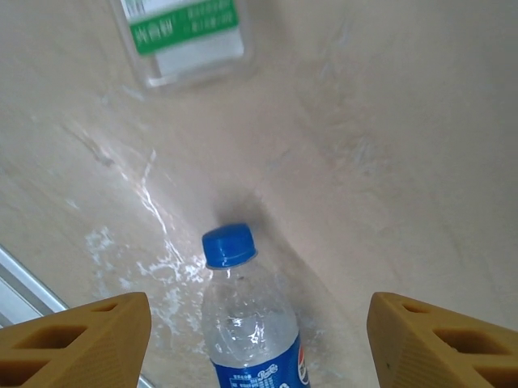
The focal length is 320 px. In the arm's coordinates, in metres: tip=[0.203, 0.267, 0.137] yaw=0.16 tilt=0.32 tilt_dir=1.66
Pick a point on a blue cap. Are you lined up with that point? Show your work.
Blue cap: at (229, 246)
Spot straight below the gripper: (256, 215)
Gap right in the picture ~ -0.015 m
Gap up in the picture ~ -0.010 m
Picture right, in the arm's axes = (cos(yaw), sin(yaw)) = (cos(0.16), sin(0.16)) = (0.987, 0.159)
Picture up, in the arm's axes = (-sin(yaw), cos(yaw)) = (-0.159, 0.987)
Move = gap right * picture right + gap up * picture up = -0.015 * (0.987, 0.159) + (-0.010) * (-0.159, 0.987) = (-0.013, -0.012) m
New position = tip + move = (0.203, 0.267) + (-0.013, -0.012) = (0.190, 0.255) m
Length of the move = sqrt((-0.013)**2 + (-0.012)**2) = 0.018 m
Lined up (within 0.02 m)? 0.018 < 0.02, so yes
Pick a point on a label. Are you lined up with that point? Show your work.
Label: at (160, 24)
Spot straight below the gripper: (256, 215)
Gap right in the picture ~ -0.046 m
Gap up in the picture ~ 0.105 m
Picture right, in the arm's axes = (cos(yaw), sin(yaw)) = (cos(0.16), sin(0.16)) = (0.987, 0.159)
Picture up, in the arm's axes = (-sin(yaw), cos(yaw)) = (-0.159, 0.987)
Move = gap right * picture right + gap up * picture up = -0.046 * (0.987, 0.159) + 0.105 * (-0.159, 0.987) = (-0.062, 0.096) m
New position = tip + move = (0.203, 0.267) + (-0.062, 0.096) = (0.141, 0.363) m
Length of the move = sqrt((-0.062)**2 + 0.096**2) = 0.114 m
Lined up (within 0.02 m)? 0.114 >= 0.02, so no
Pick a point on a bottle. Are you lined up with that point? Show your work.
Bottle: at (248, 319)
Spot straight below the gripper: (256, 215)
Gap right in the picture ~ -0.004 m
Gap up in the picture ~ -0.050 m
Picture right, in the arm's axes = (cos(yaw), sin(yaw)) = (cos(0.16), sin(0.16)) = (0.987, 0.159)
Picture up, in the arm's axes = (-sin(yaw), cos(yaw)) = (-0.159, 0.987)
Move = gap right * picture right + gap up * picture up = -0.004 * (0.987, 0.159) + (-0.050) * (-0.159, 0.987) = (0.004, -0.050) m
New position = tip + move = (0.203, 0.267) + (0.004, -0.050) = (0.207, 0.217) m
Length of the move = sqrt(0.004**2 + (-0.050)**2) = 0.050 m
Lined up (within 0.02 m)? 0.050 >= 0.02, so no
